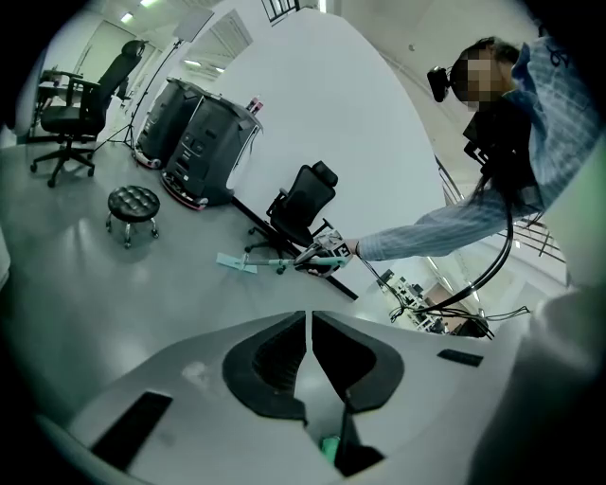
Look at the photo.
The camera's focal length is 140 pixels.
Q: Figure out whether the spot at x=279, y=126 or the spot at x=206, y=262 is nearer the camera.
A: Between the spot at x=206, y=262 and the spot at x=279, y=126, the lens is nearest to the spot at x=206, y=262.
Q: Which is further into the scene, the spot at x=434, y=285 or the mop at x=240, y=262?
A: Between the mop at x=240, y=262 and the spot at x=434, y=285, the one that lies farther from the camera is the spot at x=434, y=285.
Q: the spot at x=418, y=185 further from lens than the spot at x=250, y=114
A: yes
